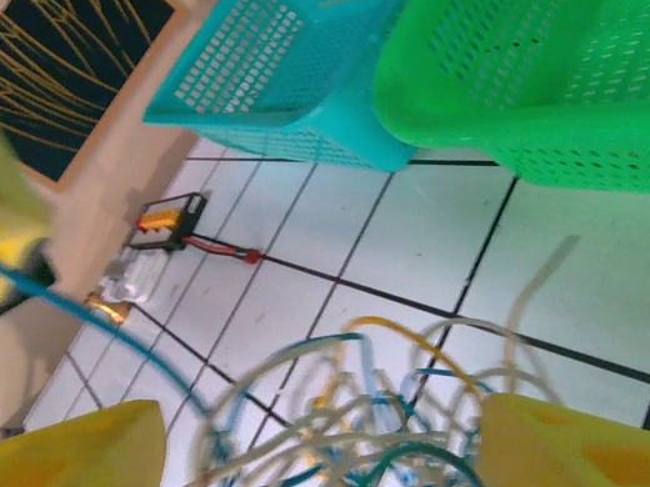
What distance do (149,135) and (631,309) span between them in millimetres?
669

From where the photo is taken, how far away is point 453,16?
271mm

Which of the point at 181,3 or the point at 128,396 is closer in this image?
the point at 128,396

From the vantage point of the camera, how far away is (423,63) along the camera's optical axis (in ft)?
0.858

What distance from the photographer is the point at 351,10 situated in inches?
21.36

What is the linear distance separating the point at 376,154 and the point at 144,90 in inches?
19.99

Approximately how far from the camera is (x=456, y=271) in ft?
0.932

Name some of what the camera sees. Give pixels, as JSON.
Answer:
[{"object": "cables", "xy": [349, 466]}]

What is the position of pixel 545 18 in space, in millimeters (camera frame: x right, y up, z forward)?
(135, 138, 304)

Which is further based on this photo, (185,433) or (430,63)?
(185,433)

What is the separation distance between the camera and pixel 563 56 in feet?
0.987

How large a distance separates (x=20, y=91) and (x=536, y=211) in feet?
2.103

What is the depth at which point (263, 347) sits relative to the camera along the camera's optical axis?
36.7 centimetres

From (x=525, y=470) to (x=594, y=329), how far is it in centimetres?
17.2

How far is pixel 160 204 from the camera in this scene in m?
0.612

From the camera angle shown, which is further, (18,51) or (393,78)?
(18,51)

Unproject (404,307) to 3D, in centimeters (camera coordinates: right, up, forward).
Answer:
(4.7, -3.8, 29.7)

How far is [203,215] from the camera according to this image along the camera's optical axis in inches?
21.70
